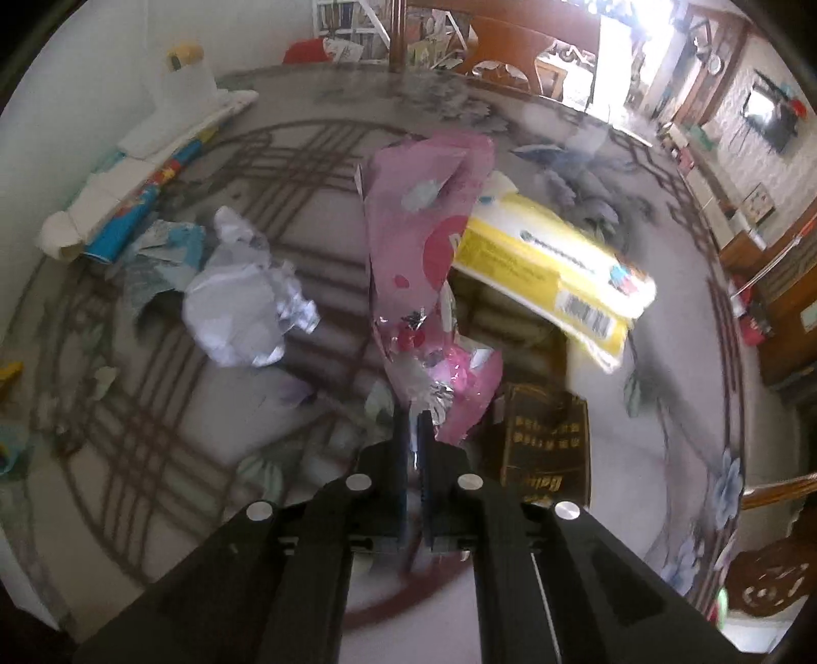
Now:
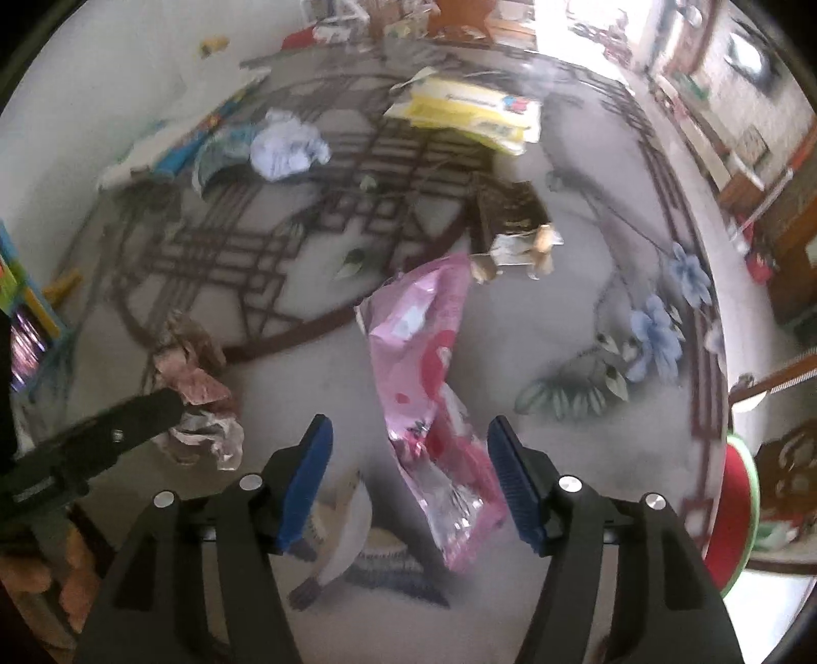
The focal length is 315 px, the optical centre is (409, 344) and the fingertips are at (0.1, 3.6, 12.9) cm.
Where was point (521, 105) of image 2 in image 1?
[634, 283]
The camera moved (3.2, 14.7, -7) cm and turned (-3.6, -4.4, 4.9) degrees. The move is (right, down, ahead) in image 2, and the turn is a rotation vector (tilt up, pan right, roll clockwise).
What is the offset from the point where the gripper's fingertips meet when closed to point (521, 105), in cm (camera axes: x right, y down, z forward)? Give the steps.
In image 1: (634, 283)
Lens distortion: noticeable, but triangulation still works here
Corrected for the turn = (634, 283) rotated by (3.6, 4.4, -4.9) degrees = (669, 236)
Disparity in x = 669 − 521 = 148 px
Pixels from centre = 669 − 409 = 260 px
Depth = (focal length × move right − pixels from centre × move ahead) ÷ disparity = (315 × 3.2 − 260 × (-7)) ÷ 148 = (1008 − (-1820)) ÷ 148 = 2828 ÷ 148 = 19.1 cm
Right of the camera ≈ 9.2 cm
Down from the camera ≈ -19.6 cm
Offset = (right, down, depth) − fingertips = (9.2, -19.6, 19.1) − (0.1, 3.6, 12.9) = (9.1, -23.2, 6.2) cm
Between the fingers? no
